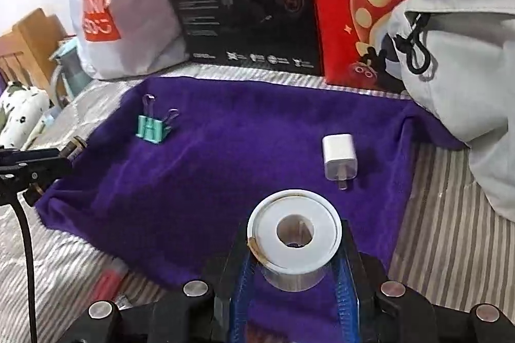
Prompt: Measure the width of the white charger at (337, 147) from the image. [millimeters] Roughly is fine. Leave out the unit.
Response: 26

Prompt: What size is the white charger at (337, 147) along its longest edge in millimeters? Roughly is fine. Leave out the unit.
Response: 46

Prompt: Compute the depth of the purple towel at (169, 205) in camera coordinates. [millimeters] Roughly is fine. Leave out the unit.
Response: 275

